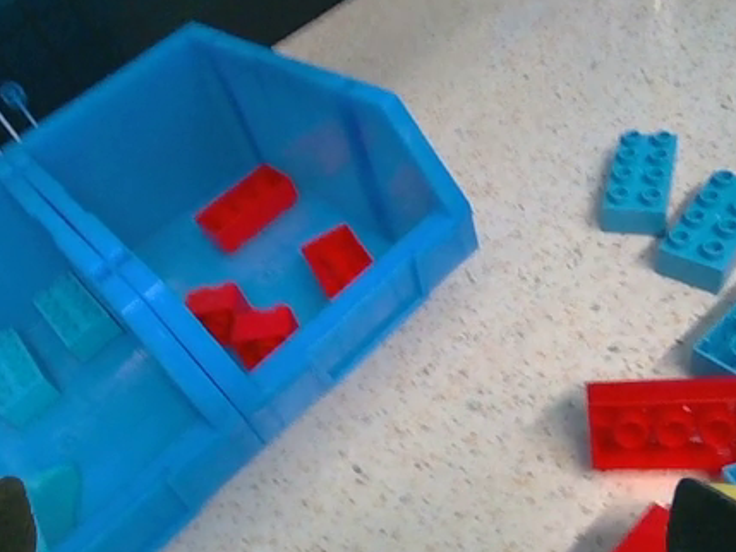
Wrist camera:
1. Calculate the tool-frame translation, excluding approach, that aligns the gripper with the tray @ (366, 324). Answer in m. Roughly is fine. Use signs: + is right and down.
[0.01, 0.10]
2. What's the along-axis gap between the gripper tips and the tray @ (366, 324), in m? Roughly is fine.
0.21
